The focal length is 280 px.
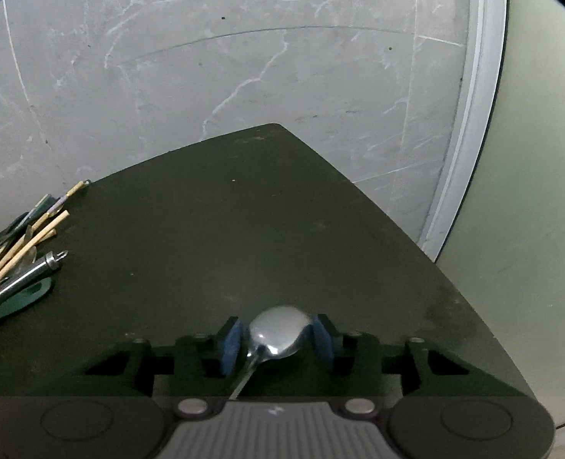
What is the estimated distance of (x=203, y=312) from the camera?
17.3cm

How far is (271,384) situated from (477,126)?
71.5 centimetres

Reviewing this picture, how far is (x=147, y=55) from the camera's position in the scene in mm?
267

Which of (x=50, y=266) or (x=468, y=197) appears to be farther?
(x=468, y=197)

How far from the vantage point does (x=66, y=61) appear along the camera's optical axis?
0.22 metres

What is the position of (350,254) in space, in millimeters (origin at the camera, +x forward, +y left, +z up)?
(199, -48, -17)

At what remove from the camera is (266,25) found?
30.2 centimetres

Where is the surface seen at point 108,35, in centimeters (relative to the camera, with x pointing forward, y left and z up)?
(22.7, 19.7, 23.1)

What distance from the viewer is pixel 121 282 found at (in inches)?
7.67

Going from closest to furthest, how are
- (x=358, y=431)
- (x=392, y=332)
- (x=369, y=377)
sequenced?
(x=358, y=431), (x=369, y=377), (x=392, y=332)

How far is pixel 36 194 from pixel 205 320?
0.34 m

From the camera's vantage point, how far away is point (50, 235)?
24.5 cm

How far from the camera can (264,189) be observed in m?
0.27

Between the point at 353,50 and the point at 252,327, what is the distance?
41.9 cm

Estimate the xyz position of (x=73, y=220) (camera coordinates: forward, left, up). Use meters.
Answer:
(0.265, 0.240, 0.015)

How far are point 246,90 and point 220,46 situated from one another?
73mm

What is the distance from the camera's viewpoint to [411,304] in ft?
0.54

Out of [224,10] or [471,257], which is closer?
[224,10]

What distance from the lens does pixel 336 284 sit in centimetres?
18.2

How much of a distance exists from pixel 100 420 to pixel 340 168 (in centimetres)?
51.7

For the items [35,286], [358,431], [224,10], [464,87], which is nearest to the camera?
[358,431]

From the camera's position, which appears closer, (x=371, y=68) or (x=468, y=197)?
(x=371, y=68)

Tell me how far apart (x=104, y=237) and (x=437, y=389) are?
27.9 centimetres
